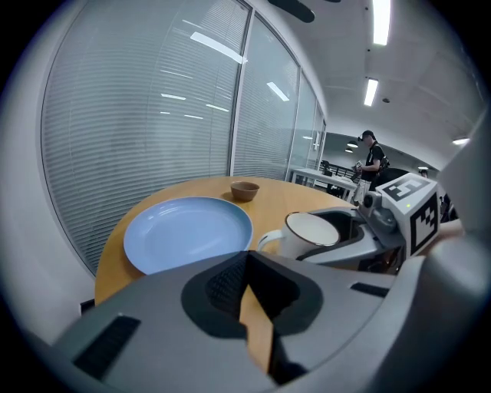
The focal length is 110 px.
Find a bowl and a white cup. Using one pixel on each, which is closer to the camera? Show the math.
Bowl: pixel (244, 191), depth: about 38.6 cm
White cup: pixel (299, 238), depth: about 11.4 cm
Compare the depths: 11.4 < 38.6
Closer to the camera: white cup
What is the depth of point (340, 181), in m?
1.32
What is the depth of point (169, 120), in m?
0.46
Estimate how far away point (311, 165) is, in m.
2.73
